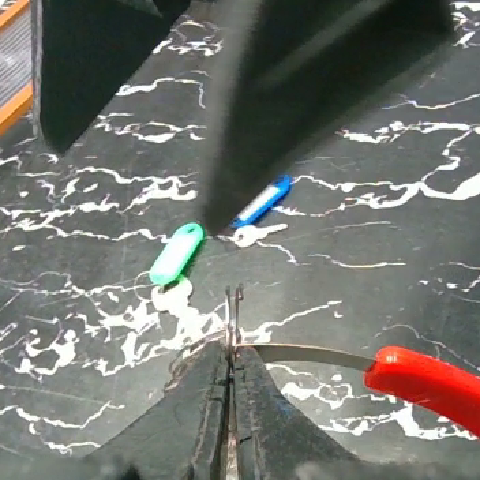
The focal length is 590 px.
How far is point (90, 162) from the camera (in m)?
0.46
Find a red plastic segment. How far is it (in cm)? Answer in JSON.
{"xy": [413, 377], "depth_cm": 15.0}
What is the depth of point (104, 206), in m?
0.43
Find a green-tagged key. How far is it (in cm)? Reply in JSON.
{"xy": [184, 243], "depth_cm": 37.2}
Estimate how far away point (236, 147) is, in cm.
13.6
